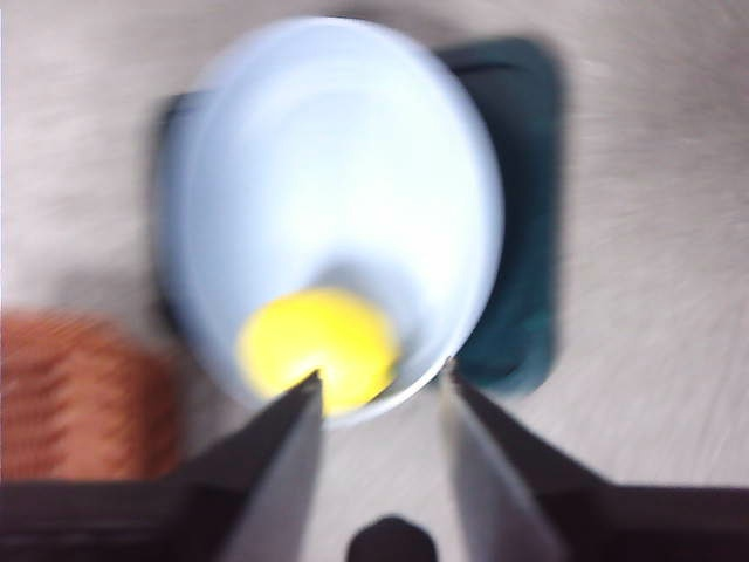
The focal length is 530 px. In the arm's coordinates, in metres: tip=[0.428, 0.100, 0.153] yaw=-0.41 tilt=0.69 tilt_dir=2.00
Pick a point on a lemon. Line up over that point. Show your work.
Lemon: pixel (317, 350)
Going straight down, the gripper lands at: (535, 364)
Error right in the picture ~ -0.081 m
Error up in the picture ~ 0.005 m
Picture right, in the arm's axes = (cos(yaw), sin(yaw)) = (cos(-0.41), sin(-0.41)) = (0.917, -0.399)
Picture up, in the arm's axes = (-sin(yaw), cos(yaw)) = (0.399, 0.917)
Move = error right * picture right + error up * picture up = -0.081 * (0.917, -0.399) + 0.005 * (0.399, 0.917) = (-0.072, 0.037) m
New position = tip + move = (0.428, 0.100) + (-0.072, 0.037) = (0.356, 0.137) m
Distance to move = sqrt((-0.072)**2 + 0.037**2) = 0.081 m
Lined up to begin with (within 0.02 m)? 0.081 >= 0.02, so no
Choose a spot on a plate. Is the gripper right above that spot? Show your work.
Plate: pixel (338, 152)
Going straight down, the gripper lands at: (535, 364)
Error right in the picture ~ -0.095 m
Error up in the picture ~ 0.105 m
Picture right, in the arm's axes = (cos(yaw), sin(yaw)) = (cos(-0.41), sin(-0.41)) = (0.917, -0.399)
Picture up, in the arm's axes = (-sin(yaw), cos(yaw)) = (0.399, 0.917)
Move = error right * picture right + error up * picture up = -0.095 * (0.917, -0.399) + 0.105 * (0.399, 0.917) = (-0.045, 0.134) m
New position = tip + move = (0.428, 0.100) + (-0.045, 0.134) = (0.383, 0.234) m
Distance to move = sqrt((-0.045)**2 + 0.134**2) = 0.141 m
Lined up (within 0.02 m)? 0.141 >= 0.02, so no
